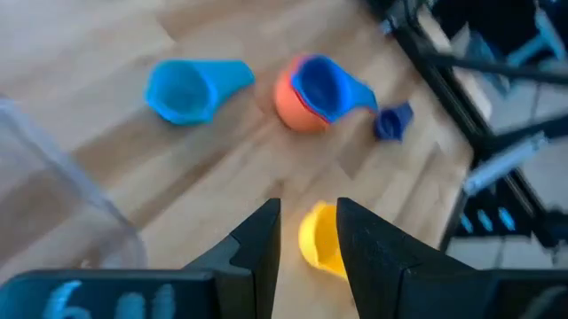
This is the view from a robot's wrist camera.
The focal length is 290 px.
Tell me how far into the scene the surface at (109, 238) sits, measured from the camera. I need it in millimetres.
approx. 238 mm
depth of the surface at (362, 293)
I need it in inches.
approx. 3.2 in
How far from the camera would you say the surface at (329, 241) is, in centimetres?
approx. 32.4 cm
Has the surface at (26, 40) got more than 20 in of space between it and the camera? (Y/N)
N
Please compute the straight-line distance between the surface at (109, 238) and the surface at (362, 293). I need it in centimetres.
approx. 23.1 cm
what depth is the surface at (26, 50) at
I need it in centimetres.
approx. 24.2 cm
